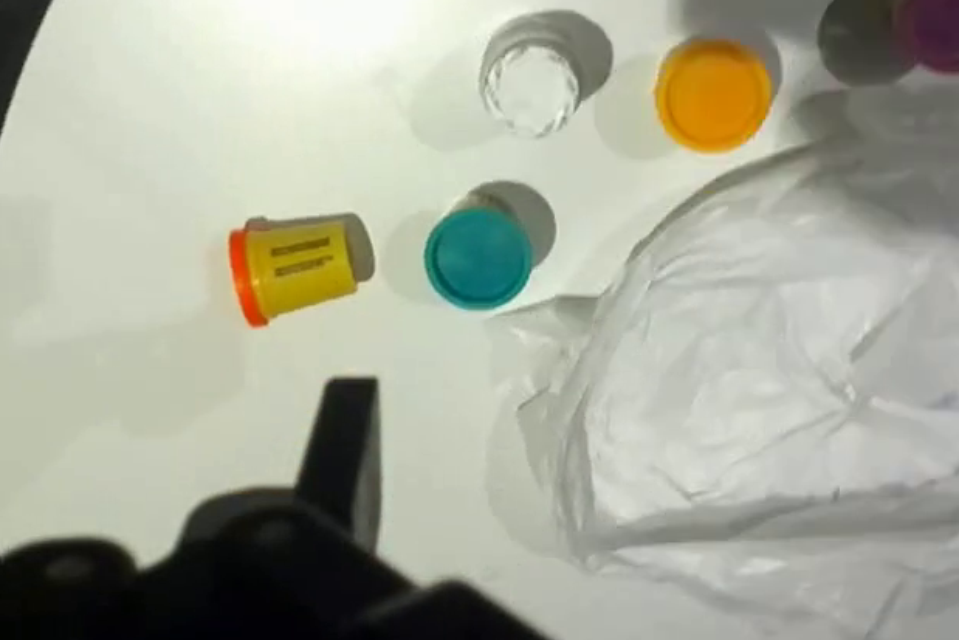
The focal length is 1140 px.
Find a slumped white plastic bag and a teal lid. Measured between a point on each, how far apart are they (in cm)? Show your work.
Slumped white plastic bag: pixel (939, 258), depth ~ 53.5 cm
Teal lid: pixel (477, 245), depth ~ 53.3 cm
Gap across the image ~ 21.7 cm
Depth gap = 53.5 - 53.3 = 0.2 cm
Distance = sqrt(gap across the image**2 + depth gap**2) = sqrt(21.7**2 + 0.2**2) = 21.7 cm
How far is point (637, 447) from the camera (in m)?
0.611
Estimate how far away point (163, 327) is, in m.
0.615
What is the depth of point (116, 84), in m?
0.571
